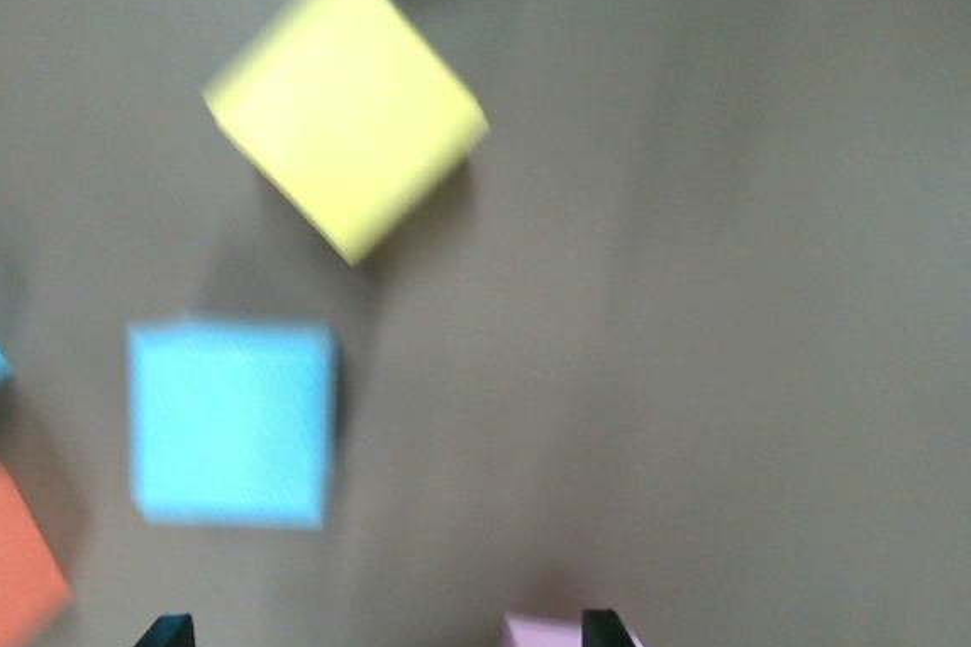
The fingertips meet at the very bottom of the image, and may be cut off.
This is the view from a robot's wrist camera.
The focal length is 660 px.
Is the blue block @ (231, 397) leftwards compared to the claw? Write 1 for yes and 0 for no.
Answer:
1
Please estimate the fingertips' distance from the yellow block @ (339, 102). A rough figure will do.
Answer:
The yellow block @ (339, 102) is 15 centimetres away.
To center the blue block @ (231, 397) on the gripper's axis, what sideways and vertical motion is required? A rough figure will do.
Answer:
It's 5 centimetres to the left and 5 centimetres up.
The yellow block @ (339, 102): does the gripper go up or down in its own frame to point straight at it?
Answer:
Shift up.
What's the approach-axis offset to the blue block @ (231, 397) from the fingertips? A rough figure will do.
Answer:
5 centimetres more.
